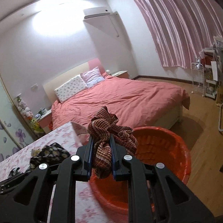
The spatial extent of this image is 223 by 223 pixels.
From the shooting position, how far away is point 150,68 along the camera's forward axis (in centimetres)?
257.6

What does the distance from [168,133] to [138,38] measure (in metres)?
2.842

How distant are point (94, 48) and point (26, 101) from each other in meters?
2.096

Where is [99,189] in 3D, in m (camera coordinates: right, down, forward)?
(-0.026, 0.193, 0.207)

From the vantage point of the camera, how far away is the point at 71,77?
7.030 ft

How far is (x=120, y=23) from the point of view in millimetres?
2300

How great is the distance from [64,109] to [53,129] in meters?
0.438

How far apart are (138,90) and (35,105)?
7.187 ft

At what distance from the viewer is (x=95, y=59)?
2303mm

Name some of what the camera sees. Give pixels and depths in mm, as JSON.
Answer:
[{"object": "brown woven scrunchie", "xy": [102, 156], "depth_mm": 89}, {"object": "orange basket", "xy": [167, 137], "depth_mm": 286}]

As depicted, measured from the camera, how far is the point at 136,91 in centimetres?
120.4

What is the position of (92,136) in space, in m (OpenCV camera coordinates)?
(-0.020, 0.028, 0.114)

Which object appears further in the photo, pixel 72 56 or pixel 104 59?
pixel 104 59

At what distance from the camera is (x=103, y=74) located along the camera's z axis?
238.5 cm

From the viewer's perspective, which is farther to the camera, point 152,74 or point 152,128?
point 152,74

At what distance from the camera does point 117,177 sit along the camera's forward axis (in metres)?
0.066

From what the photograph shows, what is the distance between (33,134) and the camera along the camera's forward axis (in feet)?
6.801

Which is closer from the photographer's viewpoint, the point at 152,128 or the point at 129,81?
the point at 152,128
